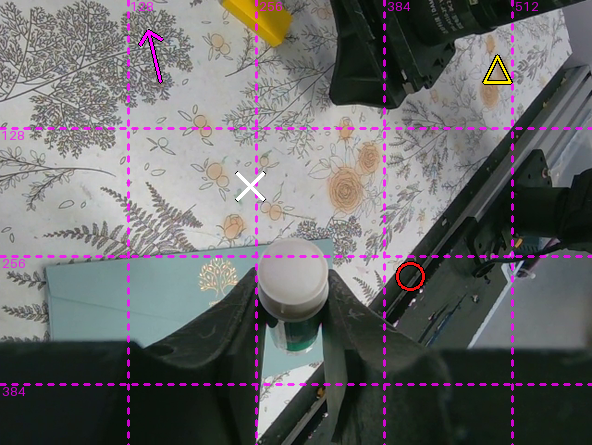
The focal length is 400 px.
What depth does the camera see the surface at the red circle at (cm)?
about 43.2 centimetres
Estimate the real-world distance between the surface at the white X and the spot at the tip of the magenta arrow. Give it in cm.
about 12.7 centimetres
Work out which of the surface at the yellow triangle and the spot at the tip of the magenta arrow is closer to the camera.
the spot at the tip of the magenta arrow
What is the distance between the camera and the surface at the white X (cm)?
about 31.3 centimetres
